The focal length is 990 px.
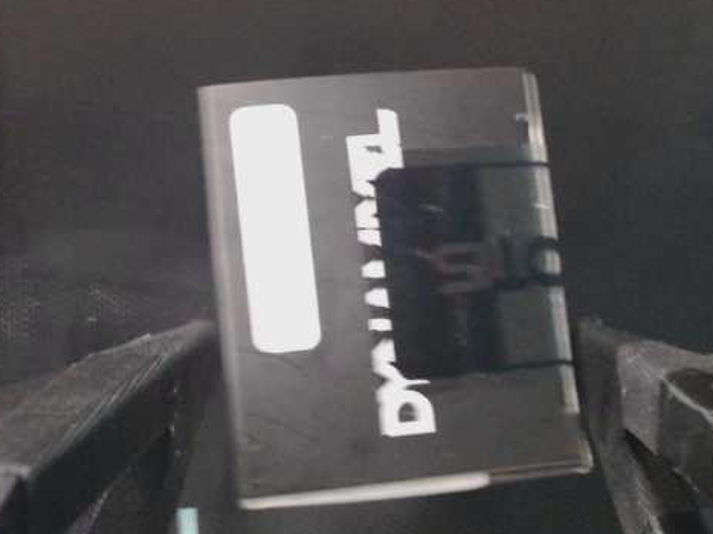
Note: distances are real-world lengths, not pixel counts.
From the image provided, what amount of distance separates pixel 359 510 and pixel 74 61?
105mm

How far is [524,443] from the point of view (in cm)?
13.4

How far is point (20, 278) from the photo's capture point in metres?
0.190

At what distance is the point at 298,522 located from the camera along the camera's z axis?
0.183 metres

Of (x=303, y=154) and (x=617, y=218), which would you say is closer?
(x=303, y=154)

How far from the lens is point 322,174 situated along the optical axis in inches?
5.57

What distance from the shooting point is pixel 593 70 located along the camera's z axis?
211mm

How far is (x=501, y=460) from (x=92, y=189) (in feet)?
0.338

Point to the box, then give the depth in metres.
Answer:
[387, 284], 0.138 metres

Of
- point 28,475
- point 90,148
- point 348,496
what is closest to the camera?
point 28,475

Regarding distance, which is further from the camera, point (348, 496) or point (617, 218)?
point (617, 218)

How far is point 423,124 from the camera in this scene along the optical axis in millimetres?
144

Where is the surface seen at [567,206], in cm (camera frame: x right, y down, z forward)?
(4.3, -1.2, 20.3)

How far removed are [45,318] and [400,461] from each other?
8.7cm

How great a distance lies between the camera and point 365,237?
5.49 inches

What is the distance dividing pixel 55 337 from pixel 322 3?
0.087 meters

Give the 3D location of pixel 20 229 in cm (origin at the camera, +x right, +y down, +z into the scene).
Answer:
(-6.4, -0.7, 19.3)

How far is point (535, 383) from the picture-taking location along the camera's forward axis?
13.7 centimetres
